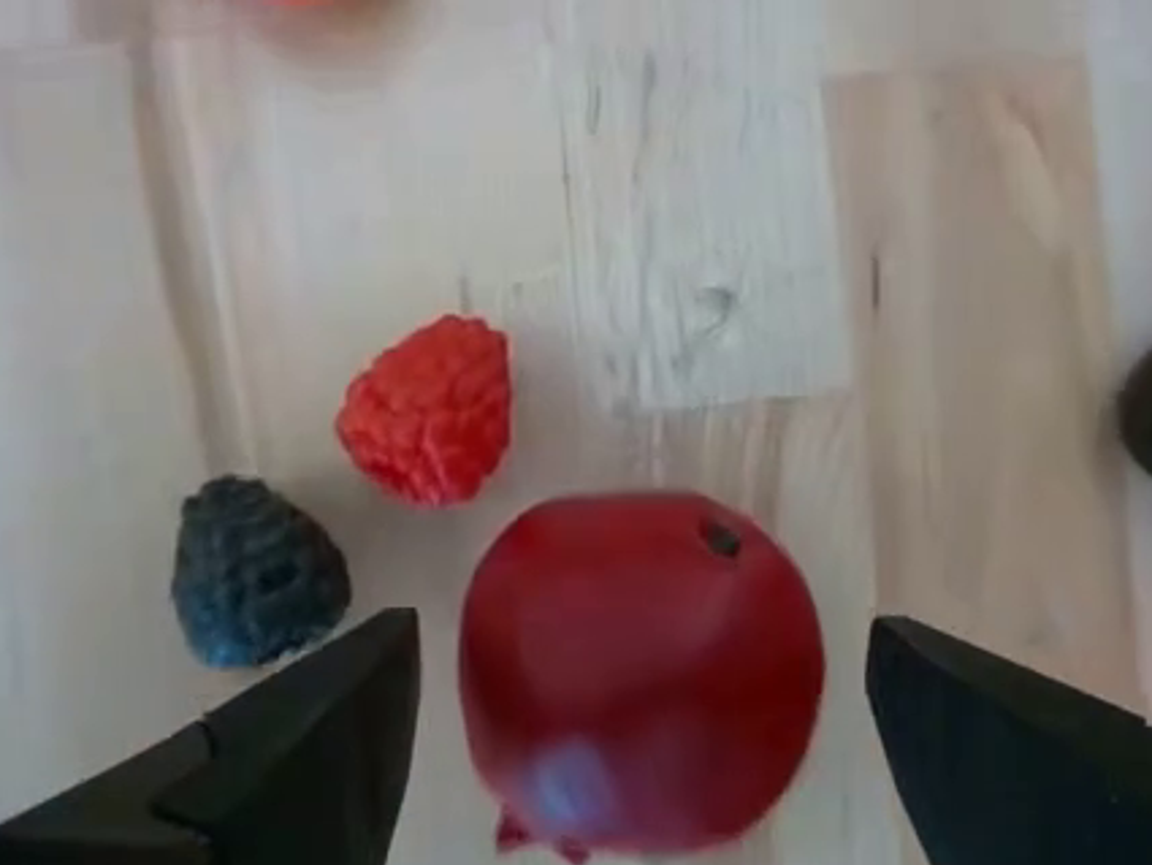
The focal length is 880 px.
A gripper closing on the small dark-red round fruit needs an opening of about 1.7 inches.
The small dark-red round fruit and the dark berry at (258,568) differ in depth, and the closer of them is the small dark-red round fruit.
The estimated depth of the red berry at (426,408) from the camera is 4.6 inches.
